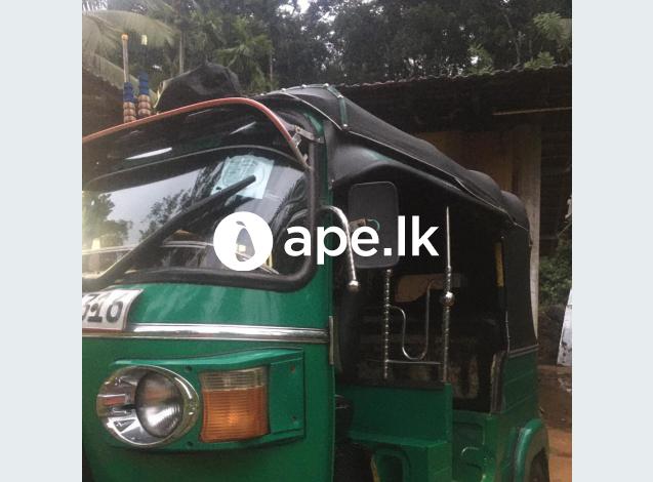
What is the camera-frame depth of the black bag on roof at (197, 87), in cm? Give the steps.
Opposite edges: (154, 105), (241, 87)
Actual span parallel to the image plane: about 33.8 cm
Span in pixels = sqrt((241 - 154)^2 + (105 - 87)^2) = 89 px
Focal length: about 580 px
Depth = focal length * actual span / span in pixels = 580 * 33.8 / 89 = 220.3 cm
